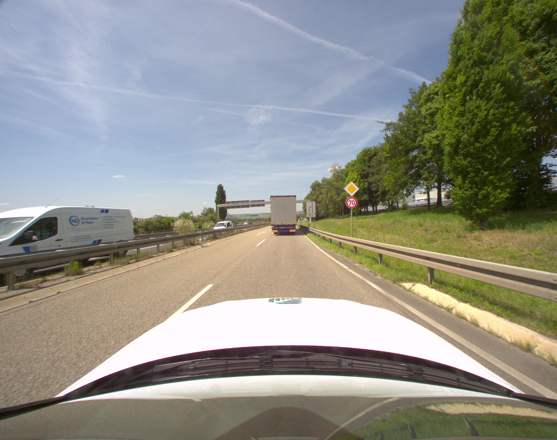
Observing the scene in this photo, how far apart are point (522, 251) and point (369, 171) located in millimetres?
33456

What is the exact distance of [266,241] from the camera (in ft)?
50.9

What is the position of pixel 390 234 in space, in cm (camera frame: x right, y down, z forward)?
(669, 99, 1294)

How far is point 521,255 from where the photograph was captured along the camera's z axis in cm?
608

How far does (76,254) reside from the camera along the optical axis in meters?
5.87

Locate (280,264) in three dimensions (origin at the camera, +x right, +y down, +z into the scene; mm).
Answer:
(-68, 1550, 7163)

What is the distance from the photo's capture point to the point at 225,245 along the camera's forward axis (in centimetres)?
1322

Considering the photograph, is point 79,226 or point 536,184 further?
point 536,184

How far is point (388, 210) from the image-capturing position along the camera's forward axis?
124 feet

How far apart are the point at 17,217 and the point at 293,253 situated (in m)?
10.3

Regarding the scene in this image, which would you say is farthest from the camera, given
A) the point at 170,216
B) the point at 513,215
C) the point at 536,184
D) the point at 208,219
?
the point at 208,219

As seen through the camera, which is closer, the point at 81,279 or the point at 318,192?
the point at 81,279

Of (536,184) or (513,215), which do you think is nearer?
(513,215)

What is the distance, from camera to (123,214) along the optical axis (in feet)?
33.9

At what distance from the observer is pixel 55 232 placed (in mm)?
7033

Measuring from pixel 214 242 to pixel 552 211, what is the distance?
1955cm

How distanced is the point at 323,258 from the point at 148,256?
7.35 meters

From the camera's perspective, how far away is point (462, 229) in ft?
31.0

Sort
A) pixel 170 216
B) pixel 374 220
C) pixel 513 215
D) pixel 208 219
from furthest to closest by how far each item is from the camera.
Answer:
pixel 208 219 > pixel 170 216 > pixel 374 220 > pixel 513 215

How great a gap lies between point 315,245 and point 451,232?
6.58 m

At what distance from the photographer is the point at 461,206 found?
8.96 metres

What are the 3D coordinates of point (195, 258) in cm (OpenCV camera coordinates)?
(-373, 166, 889)

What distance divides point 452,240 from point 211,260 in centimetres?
991
